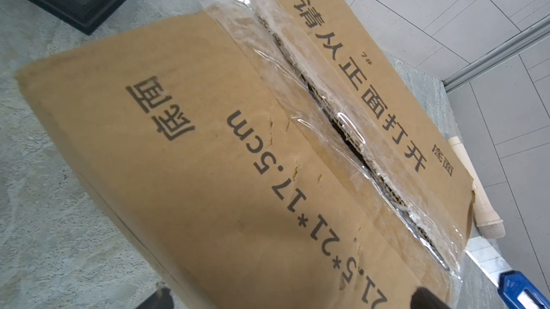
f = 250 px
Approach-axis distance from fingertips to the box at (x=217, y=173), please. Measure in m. 0.030 meters
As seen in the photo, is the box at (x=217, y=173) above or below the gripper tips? Above
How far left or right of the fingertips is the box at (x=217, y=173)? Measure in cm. Left 3.0 centimeters
